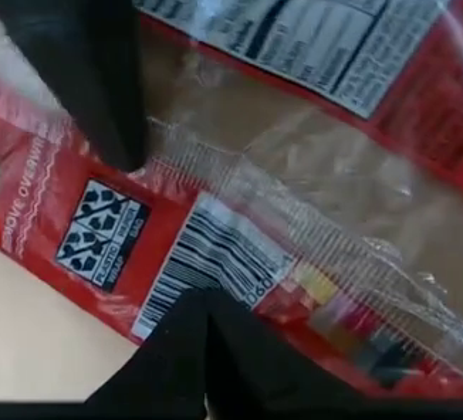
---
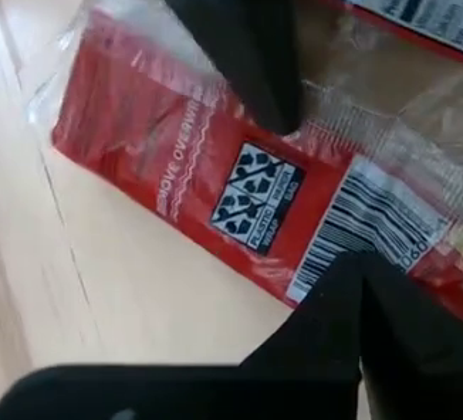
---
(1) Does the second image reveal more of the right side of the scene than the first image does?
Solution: No
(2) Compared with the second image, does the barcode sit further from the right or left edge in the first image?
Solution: Right
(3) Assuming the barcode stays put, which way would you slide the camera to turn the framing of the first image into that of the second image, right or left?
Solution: Left
